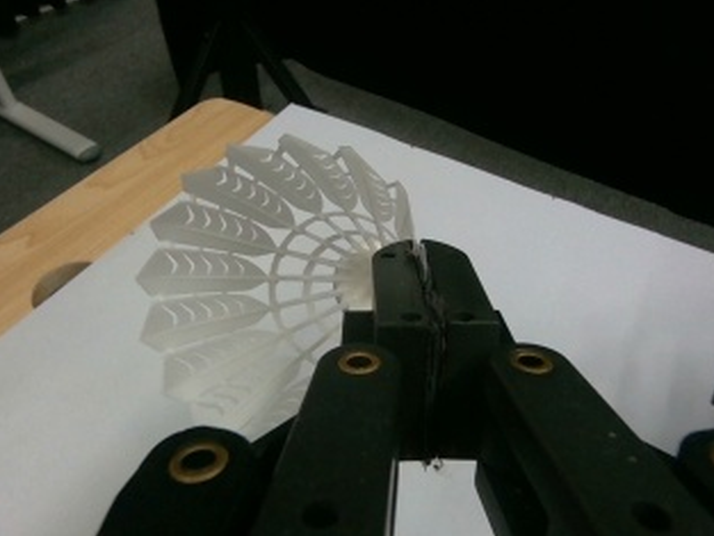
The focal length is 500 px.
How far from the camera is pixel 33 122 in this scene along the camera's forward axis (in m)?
1.415

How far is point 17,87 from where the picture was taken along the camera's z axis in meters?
1.608

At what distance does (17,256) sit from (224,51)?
3.816ft

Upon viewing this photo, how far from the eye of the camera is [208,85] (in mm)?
1653

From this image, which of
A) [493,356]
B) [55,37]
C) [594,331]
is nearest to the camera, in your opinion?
[493,356]

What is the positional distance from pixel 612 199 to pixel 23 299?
1343 mm

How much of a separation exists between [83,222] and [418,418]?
1.239 ft

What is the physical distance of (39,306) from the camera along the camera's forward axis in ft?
1.007

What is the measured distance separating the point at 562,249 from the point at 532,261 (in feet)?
0.092

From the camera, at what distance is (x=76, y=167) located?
1.367 m

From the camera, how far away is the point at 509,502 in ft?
0.227

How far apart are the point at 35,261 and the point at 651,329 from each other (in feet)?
1.397

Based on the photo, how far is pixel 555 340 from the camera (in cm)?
30.7

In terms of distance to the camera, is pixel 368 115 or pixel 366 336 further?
pixel 368 115

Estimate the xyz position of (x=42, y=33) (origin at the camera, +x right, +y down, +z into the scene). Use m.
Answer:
(-1.176, -0.880, 1.859)

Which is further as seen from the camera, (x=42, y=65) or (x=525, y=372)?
(x=42, y=65)

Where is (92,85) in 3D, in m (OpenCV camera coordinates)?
(-0.876, -0.606, 1.647)

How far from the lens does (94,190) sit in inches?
16.01

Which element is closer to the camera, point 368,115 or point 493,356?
point 493,356

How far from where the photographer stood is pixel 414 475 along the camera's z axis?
0.249 meters

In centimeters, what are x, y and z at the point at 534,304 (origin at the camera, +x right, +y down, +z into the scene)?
(11.8, 2.4, 32.5)

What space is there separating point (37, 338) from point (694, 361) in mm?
398

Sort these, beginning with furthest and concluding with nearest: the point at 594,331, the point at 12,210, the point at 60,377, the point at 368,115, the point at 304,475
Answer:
the point at 368,115
the point at 12,210
the point at 594,331
the point at 60,377
the point at 304,475
